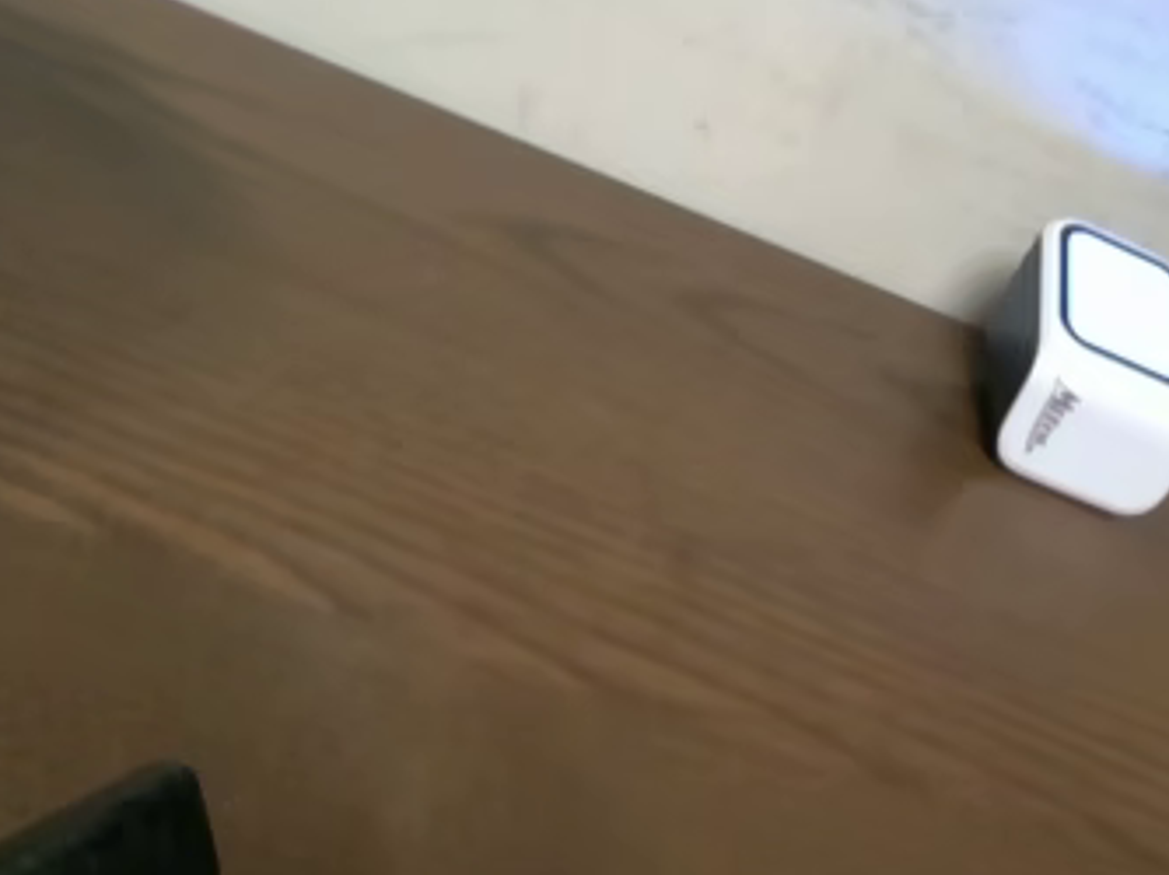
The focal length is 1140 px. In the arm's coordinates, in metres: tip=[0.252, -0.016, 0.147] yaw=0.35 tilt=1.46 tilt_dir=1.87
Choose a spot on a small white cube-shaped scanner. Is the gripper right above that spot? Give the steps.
Small white cube-shaped scanner: at (1093, 372)
Going straight down, the gripper lands: below the picture
Gap right in the picture ~ 0.209 m
Gap up in the picture ~ 0.373 m
Picture right, in the arm's axes = (cos(yaw), sin(yaw)) = (cos(0.35), sin(0.35)) = (0.939, 0.343)
Picture up, in the arm's axes = (-sin(yaw), cos(yaw)) = (-0.343, 0.939)
Move = gap right * picture right + gap up * picture up = 0.209 * (0.939, 0.343) + 0.373 * (-0.343, 0.939) = (0.068, 0.422) m
Goal = tip + move = (0.252, -0.016) + (0.068, 0.422) = (0.320, 0.406) m
Length of the move = sqrt(0.068**2 + 0.422**2) = 0.427 m
Lined up (within 0.02 m)? 0.427 >= 0.02, so no
